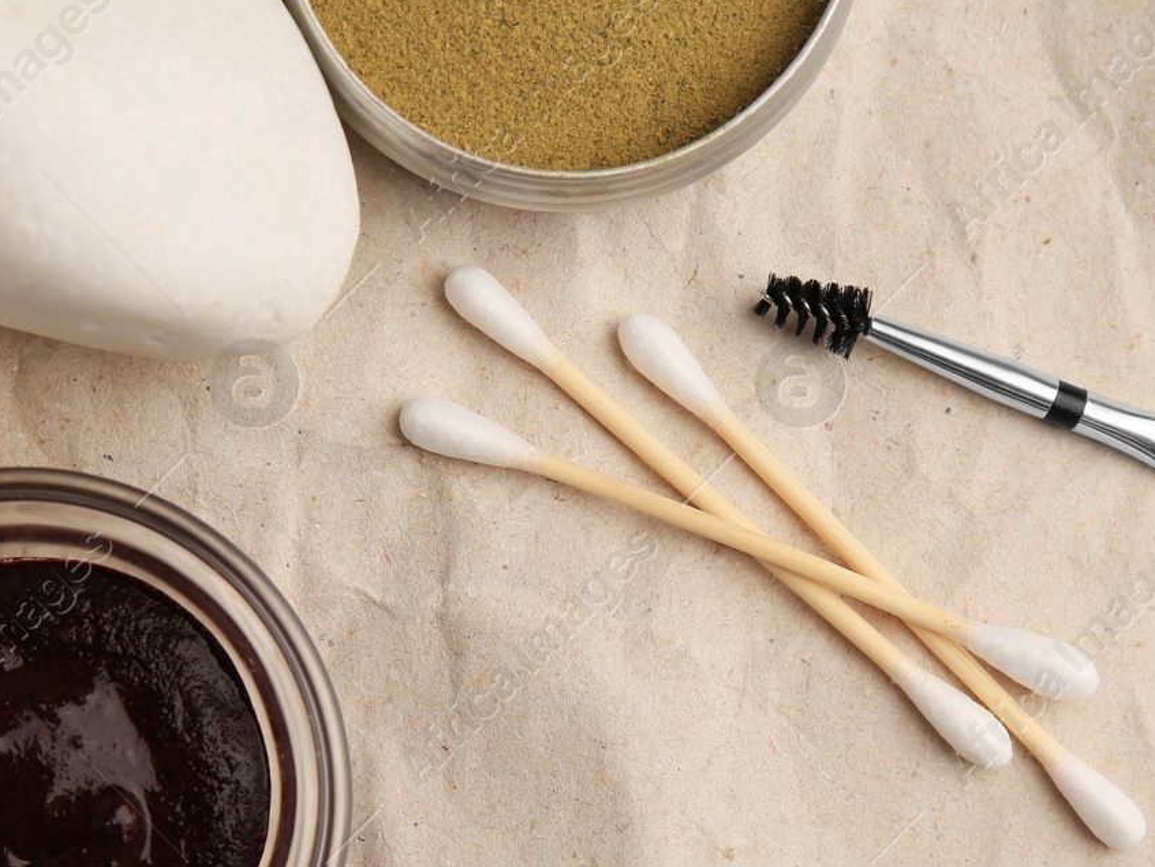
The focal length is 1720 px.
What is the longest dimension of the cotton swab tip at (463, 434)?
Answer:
0.015 m
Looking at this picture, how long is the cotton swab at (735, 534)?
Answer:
0.078 m
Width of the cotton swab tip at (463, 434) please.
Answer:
0.005 m
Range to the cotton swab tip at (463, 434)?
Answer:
0.181 m
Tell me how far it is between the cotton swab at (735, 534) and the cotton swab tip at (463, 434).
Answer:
0.030 m
